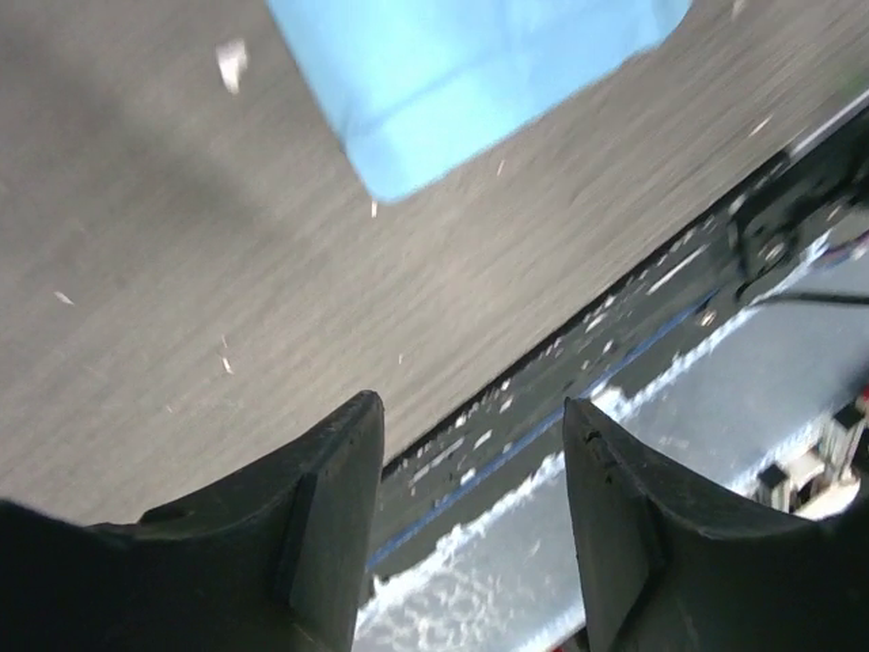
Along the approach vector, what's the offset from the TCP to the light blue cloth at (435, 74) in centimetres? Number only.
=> 9.3
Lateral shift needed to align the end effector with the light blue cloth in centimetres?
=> 1.1 to the left
